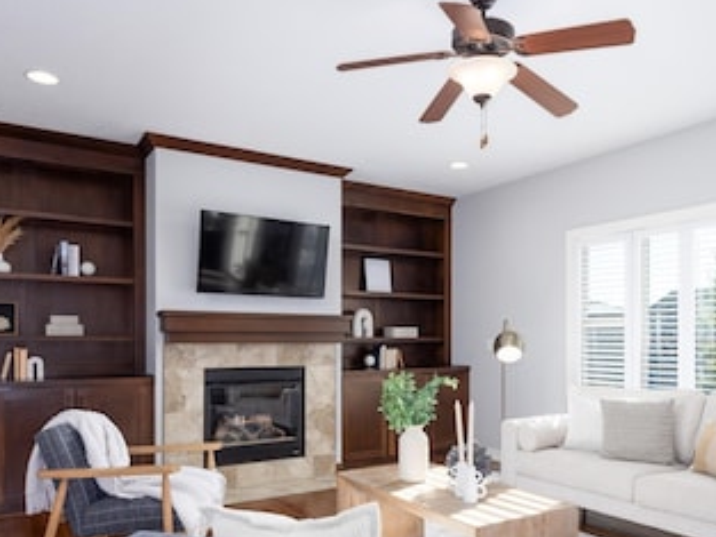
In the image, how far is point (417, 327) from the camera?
22.4ft

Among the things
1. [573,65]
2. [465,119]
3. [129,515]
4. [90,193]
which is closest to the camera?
[129,515]

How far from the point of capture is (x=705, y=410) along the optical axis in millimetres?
3558

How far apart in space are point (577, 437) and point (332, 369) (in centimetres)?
217

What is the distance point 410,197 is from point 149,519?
14.3 feet

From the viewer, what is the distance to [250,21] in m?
3.26

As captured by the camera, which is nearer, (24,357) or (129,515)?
(129,515)

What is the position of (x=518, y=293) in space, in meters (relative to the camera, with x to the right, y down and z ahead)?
(1.49, 0.25, 5.89)

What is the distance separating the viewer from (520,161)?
17.8ft

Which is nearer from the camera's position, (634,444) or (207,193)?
(634,444)

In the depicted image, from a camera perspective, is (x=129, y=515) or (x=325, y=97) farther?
(x=325, y=97)

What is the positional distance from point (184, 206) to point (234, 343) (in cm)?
107

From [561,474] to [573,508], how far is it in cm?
128

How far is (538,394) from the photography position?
219 inches

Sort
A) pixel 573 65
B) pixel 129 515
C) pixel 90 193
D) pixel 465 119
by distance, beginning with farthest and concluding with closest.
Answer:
pixel 90 193 → pixel 465 119 → pixel 573 65 → pixel 129 515

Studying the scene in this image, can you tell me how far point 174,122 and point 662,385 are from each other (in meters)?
3.87

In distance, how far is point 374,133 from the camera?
481 cm

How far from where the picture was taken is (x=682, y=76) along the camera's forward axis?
3646 mm

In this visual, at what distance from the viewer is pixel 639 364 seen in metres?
4.69

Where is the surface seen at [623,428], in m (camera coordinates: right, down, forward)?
(1.59, 0.96, 3.67)

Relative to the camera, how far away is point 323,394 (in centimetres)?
538

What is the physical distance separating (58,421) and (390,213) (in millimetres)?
4327

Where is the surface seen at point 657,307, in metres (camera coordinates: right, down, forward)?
(2.22, 0.29, 4.61)
